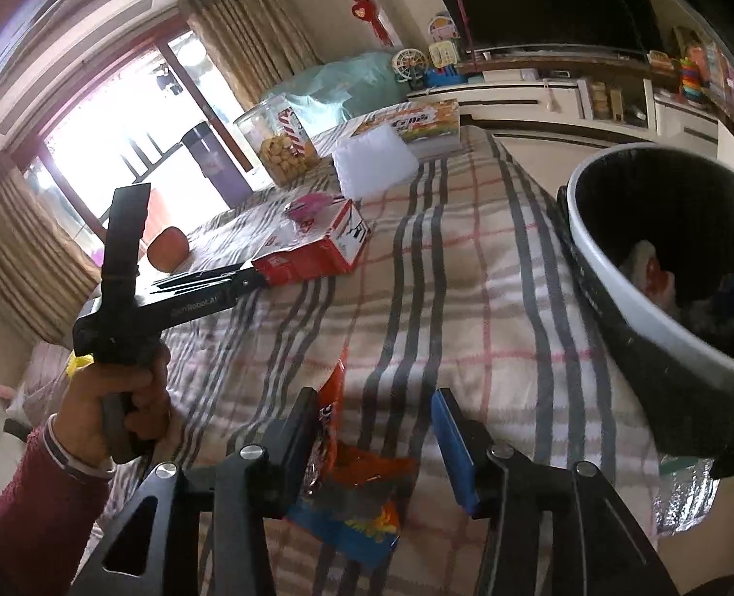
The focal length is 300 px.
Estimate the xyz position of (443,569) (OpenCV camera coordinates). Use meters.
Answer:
(0.027, 0.095, 0.071)

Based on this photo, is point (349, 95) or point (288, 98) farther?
point (288, 98)

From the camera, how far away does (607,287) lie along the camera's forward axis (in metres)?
0.094

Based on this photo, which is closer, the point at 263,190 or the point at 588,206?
the point at 588,206

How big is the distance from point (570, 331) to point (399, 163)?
0.209 metres

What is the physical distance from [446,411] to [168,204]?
12.980ft

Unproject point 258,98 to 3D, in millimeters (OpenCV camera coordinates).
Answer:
(-899, -1687, 1980)

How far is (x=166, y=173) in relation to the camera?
2.828 meters

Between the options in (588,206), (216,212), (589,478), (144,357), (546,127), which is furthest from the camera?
(546,127)

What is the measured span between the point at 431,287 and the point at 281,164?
0.399m

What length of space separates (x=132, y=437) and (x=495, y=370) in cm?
26.1

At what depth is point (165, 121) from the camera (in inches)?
98.18

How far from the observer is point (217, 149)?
481 millimetres

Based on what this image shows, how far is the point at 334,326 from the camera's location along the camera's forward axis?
18.2 cm

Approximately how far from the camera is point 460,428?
0.273 ft

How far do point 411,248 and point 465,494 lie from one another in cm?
14.6

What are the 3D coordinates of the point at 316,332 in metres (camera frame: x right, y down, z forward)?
(-0.031, 0.021, 0.184)

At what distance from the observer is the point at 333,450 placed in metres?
0.111

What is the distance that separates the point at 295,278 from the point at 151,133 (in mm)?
3930

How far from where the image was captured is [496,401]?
4.17 inches

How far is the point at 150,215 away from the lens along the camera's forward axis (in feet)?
9.285

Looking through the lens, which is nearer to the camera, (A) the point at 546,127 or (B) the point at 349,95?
(A) the point at 546,127

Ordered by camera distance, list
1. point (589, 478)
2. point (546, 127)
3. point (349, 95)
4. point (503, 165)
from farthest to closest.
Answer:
1. point (349, 95)
2. point (546, 127)
3. point (503, 165)
4. point (589, 478)
